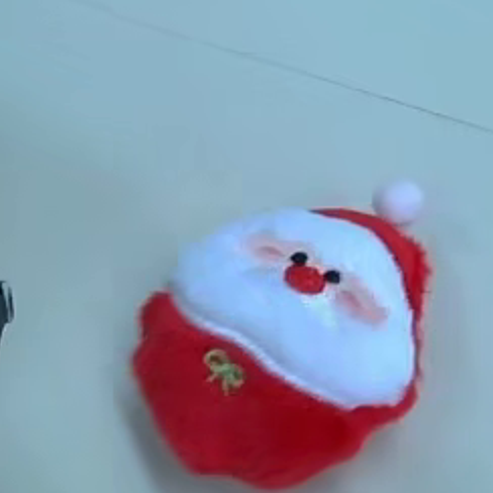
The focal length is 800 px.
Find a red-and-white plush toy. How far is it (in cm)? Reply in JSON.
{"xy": [279, 342], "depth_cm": 18.0}
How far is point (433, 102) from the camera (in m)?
0.279
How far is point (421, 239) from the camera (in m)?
0.241
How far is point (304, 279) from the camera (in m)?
0.188
